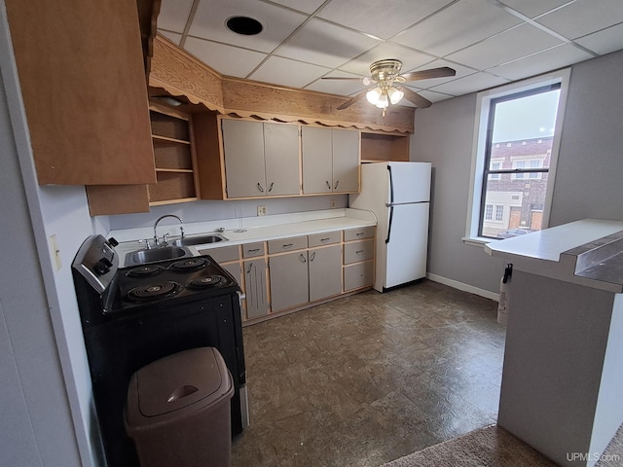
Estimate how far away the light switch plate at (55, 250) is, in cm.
92.6
